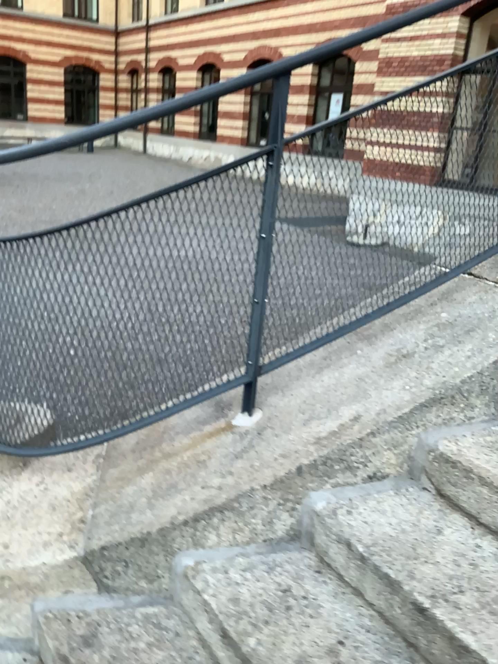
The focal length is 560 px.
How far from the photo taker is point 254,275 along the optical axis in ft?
5.11

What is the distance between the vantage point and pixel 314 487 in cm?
149

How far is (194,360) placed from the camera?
1.64 metres

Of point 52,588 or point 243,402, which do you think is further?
point 243,402

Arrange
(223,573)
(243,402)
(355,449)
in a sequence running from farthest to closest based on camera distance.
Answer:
(243,402) > (355,449) > (223,573)

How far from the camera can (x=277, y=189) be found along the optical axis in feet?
4.92

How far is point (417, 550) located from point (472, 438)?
1.21 feet

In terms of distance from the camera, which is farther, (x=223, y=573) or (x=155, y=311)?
(x=155, y=311)

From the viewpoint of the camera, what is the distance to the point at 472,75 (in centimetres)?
158

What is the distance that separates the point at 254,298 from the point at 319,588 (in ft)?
2.51

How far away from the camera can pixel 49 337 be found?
1.59 m

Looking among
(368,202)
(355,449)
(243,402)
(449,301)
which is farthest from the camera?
(449,301)

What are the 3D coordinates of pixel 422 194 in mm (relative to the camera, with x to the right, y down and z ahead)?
(521, -388, 1659)

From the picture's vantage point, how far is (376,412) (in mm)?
1526

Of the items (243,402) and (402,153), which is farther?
(243,402)

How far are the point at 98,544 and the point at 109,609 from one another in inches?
6.3

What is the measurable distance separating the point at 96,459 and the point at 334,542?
0.78 m

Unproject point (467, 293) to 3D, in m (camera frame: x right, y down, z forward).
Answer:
(0.75, -0.11, 1.91)

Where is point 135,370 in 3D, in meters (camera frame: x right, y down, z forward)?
(-0.33, 0.13, 1.62)

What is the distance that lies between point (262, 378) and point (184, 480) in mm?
451

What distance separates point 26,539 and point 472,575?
1117 mm

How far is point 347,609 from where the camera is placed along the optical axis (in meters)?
1.28

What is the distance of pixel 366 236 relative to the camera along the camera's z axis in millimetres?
1629
